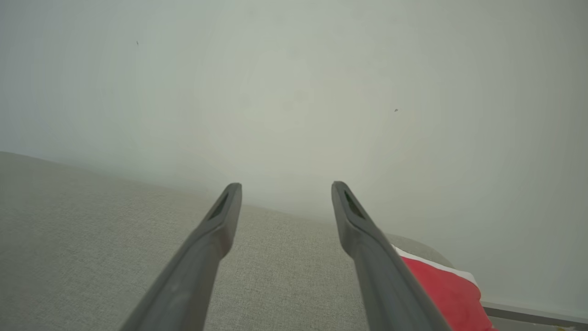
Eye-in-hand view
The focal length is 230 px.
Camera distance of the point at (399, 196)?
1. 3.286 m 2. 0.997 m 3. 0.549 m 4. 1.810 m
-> 3
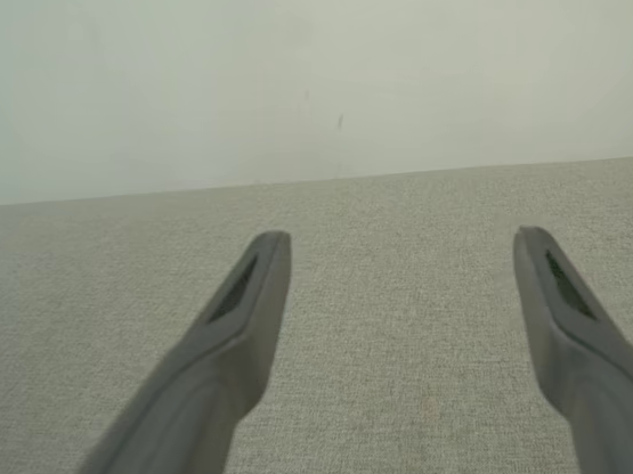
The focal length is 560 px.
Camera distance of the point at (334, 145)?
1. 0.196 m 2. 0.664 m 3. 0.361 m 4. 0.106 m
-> 2
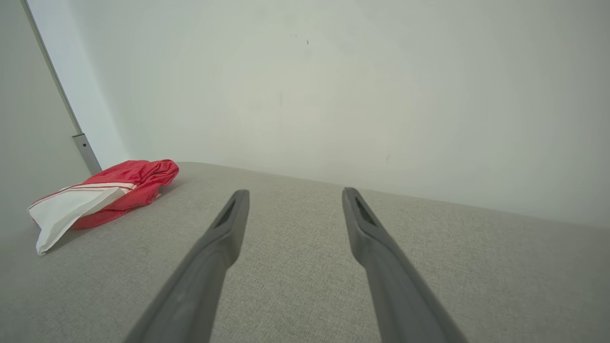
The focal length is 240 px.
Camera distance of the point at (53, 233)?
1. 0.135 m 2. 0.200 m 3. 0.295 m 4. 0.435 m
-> 3
